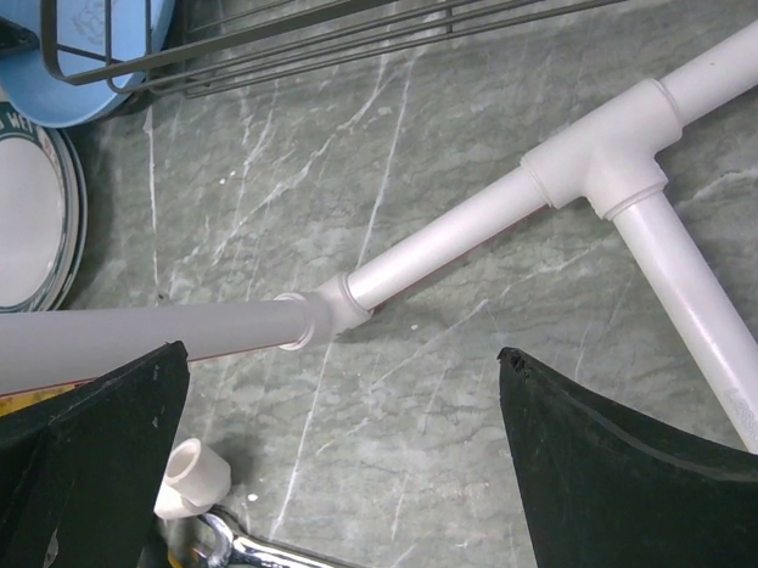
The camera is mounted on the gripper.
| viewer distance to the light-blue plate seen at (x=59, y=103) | 16.1 inches. |
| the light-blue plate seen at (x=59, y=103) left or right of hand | Left. |
